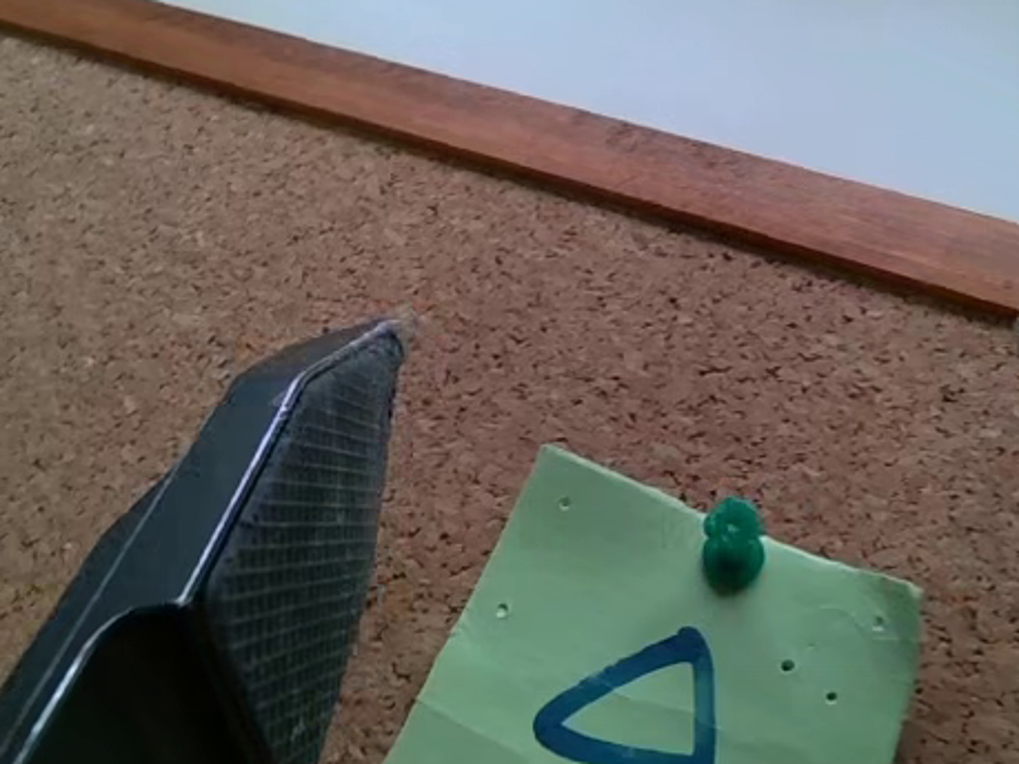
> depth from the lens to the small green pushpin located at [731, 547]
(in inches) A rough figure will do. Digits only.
4
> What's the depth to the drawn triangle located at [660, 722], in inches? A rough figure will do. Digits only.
4
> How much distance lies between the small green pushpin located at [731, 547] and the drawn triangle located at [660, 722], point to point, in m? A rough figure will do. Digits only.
0.02
